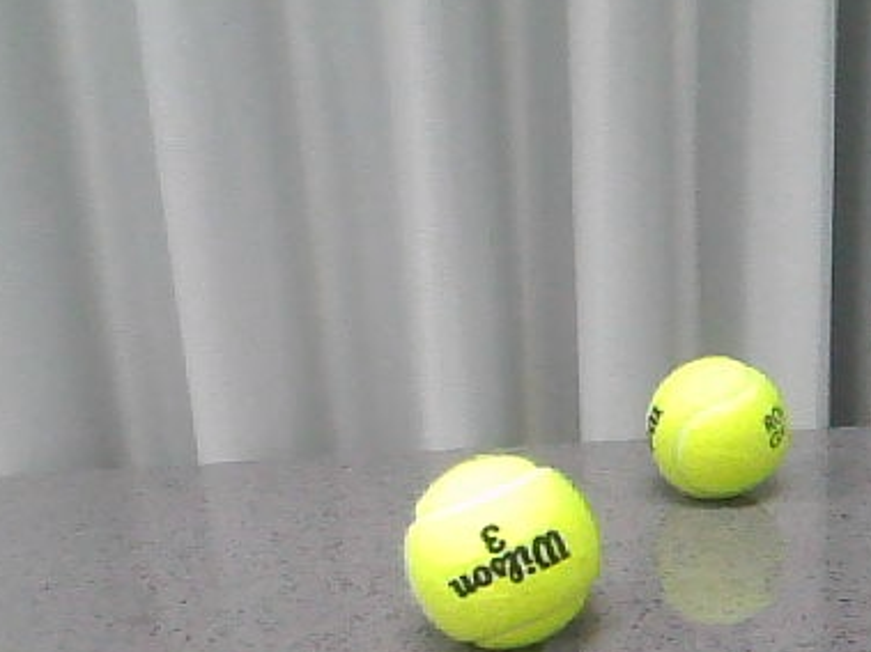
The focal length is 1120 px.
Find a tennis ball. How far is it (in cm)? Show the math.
Location: (502, 552)
Opposite edges: (405, 553), (598, 553)
Size in pixels = 598 - 405 = 193 px
Real size ≈ 6.6 cm
Distance from the camera = focal length * real size / size in pixels = 1120 * 6.6 / 193 = 38.3 cm
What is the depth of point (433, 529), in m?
0.38
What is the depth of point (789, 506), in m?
0.54
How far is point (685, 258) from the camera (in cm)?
66.8
